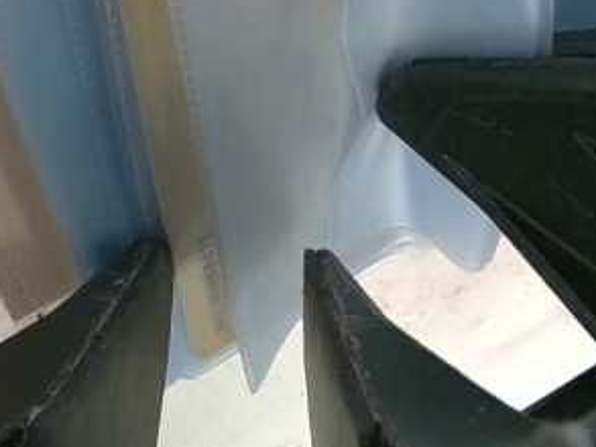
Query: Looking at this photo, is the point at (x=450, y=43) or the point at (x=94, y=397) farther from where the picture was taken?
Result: Of the point at (x=450, y=43) and the point at (x=94, y=397), the one with the larger depth is the point at (x=450, y=43).
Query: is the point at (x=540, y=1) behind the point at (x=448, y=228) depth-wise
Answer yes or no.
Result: no
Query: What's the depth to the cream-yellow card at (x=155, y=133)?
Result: From the lens, the cream-yellow card at (x=155, y=133) is about 14.2 cm away.
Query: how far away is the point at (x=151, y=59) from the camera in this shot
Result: Looking through the camera, the point at (x=151, y=59) is about 13.3 cm away.
